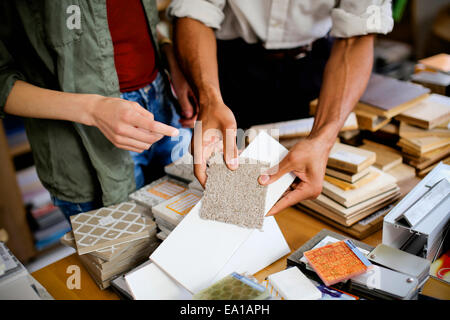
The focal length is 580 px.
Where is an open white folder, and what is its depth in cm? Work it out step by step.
Pixel: (226, 240)
Edge pixels: (178, 282), (286, 150)
Apparent span = sqrt((286 - 178)^2 + (282 - 150)^2) = 171 px
Real span: about 24.9 cm
Distance = focal length * real span / apparent span = 580 * 24.9 / 171 = 84.5 cm
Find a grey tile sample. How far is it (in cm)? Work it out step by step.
Pixel: (235, 193)
Edge pixels: (221, 154), (243, 226)
Apparent span = sqrt((243 - 221)^2 + (226 - 154)^2) = 75 px
Real span: about 11.4 cm
Distance = focal length * real span / apparent span = 580 * 11.4 / 75 = 88.2 cm
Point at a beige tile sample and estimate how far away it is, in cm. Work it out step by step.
Pixel: (110, 227)
Edge pixels: (73, 233), (151, 220)
Apparent span = sqrt((151 - 73)^2 + (233 - 220)^2) = 79 px
Real span: about 12.6 cm
Distance = focal length * real span / apparent span = 580 * 12.6 / 79 = 92.5 cm
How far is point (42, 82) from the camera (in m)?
0.981
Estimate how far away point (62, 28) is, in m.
0.922
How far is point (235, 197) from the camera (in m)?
0.880
